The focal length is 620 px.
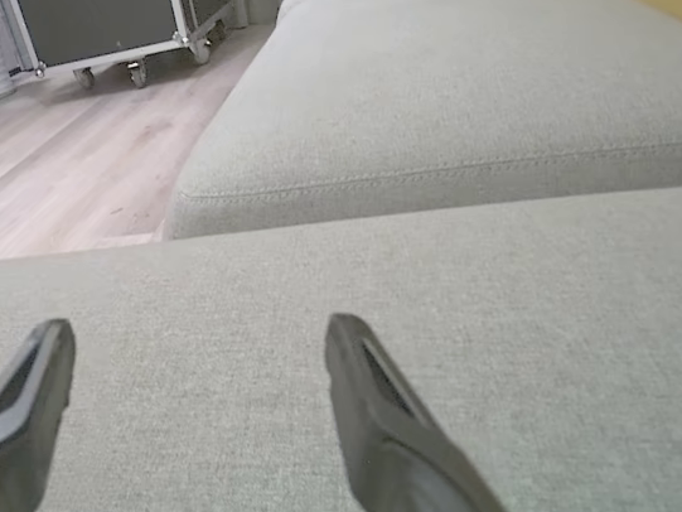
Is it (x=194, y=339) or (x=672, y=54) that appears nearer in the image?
(x=194, y=339)

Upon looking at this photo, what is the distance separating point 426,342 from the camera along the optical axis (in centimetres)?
26.3

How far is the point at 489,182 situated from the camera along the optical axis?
1.780ft

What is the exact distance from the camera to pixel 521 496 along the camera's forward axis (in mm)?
195

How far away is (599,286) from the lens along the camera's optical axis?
290mm

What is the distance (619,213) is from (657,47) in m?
0.381

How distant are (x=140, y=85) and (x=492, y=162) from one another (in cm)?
231.8

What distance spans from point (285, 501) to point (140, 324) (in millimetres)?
136

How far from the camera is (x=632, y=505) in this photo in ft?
0.627

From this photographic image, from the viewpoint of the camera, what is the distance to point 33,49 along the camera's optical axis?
8.096 ft

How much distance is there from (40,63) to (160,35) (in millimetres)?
560

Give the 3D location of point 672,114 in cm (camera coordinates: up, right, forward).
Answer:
(10.7, 24.7, 54.7)

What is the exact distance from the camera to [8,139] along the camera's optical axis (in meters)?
2.198

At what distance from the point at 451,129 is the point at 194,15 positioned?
7.457 feet

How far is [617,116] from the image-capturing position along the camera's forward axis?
551mm

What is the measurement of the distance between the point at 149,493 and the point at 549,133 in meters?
0.451

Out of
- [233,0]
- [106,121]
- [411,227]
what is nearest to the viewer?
[411,227]

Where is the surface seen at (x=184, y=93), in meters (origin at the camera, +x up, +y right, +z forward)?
(0.621, -0.590, 2.333)

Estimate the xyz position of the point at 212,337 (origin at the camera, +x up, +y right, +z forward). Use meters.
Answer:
(-0.037, -0.058, 0.280)

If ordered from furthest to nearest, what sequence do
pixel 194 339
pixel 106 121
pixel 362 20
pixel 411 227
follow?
1. pixel 106 121
2. pixel 362 20
3. pixel 411 227
4. pixel 194 339

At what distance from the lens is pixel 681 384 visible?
9.16 inches

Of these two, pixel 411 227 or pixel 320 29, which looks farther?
pixel 320 29

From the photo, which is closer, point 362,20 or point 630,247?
point 630,247
